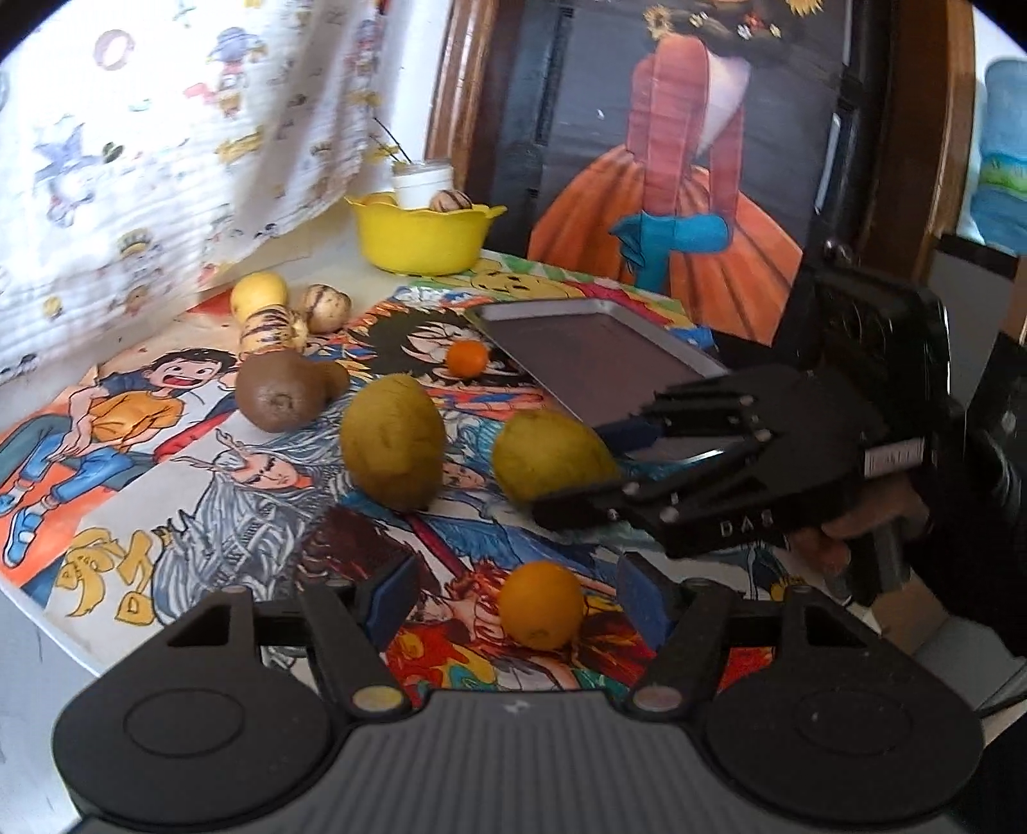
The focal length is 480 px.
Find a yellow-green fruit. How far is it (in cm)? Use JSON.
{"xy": [390, 432], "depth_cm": 20.9}
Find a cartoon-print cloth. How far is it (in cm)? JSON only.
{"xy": [165, 137], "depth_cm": 21.6}
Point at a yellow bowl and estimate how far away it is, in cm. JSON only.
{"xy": [418, 241], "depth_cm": 55.2}
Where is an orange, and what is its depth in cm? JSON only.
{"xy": [540, 598], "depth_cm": 16.7}
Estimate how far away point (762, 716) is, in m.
0.050
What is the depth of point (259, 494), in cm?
21.2
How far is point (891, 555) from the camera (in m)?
0.192
